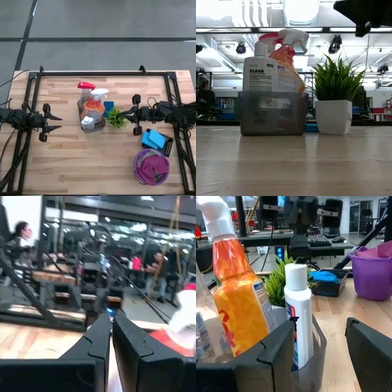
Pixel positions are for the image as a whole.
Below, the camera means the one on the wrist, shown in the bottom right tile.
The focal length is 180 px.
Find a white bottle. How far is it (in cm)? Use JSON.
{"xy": [298, 312], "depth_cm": 21.0}
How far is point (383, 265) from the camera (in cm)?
46.4
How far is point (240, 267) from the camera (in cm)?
22.9
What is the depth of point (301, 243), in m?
0.687
